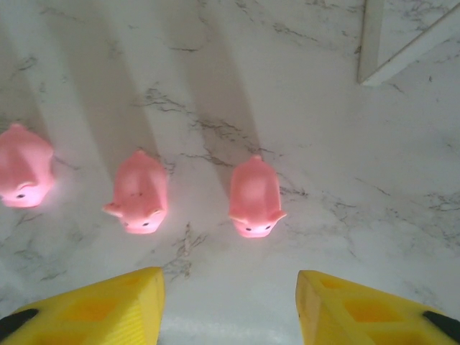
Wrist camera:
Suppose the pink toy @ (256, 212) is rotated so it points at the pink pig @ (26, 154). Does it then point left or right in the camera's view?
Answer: left
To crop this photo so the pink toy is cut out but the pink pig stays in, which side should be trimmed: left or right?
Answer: right
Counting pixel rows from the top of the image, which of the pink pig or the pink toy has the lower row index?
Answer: the pink pig
